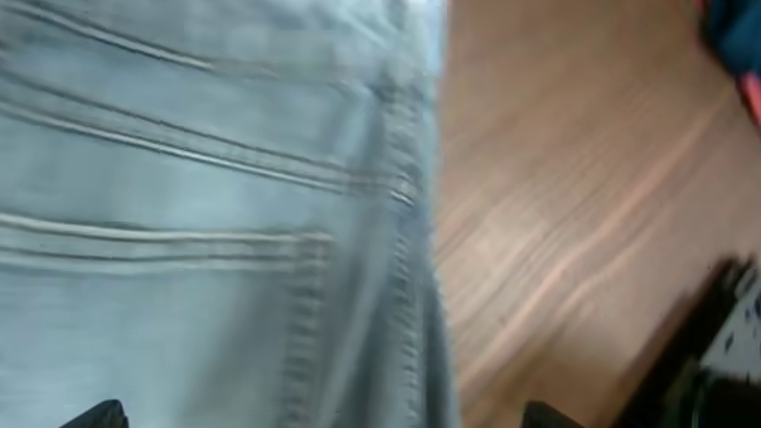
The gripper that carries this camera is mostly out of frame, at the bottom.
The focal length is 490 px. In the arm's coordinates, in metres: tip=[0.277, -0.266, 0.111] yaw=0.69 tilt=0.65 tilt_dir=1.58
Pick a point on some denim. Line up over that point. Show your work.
Denim: pixel (142, 147)
Spot straight below the gripper: (199, 338)
Offset right in the picture ≈ -0.025 m
Offset up in the picture ≈ 0.080 m
Picture right, in the arm's axes = (cos(yaw), sin(yaw)) = (cos(0.69), sin(0.69)) = (0.771, 0.637)
Picture up, in the arm's axes = (-sin(yaw), cos(yaw)) = (-0.637, 0.771)
Move = offset right × picture right + offset up × picture up = -0.025 × (0.771, 0.637) + 0.080 × (-0.637, 0.771) = (-0.070, 0.046) m
Target = tip + move = (0.277, -0.266) + (-0.070, 0.046) = (0.207, -0.220) m
Distance to move = √((-0.070)² + 0.046²) = 0.084 m
Lined up already (within 0.02 m)? 0.084 ≥ 0.02, so no
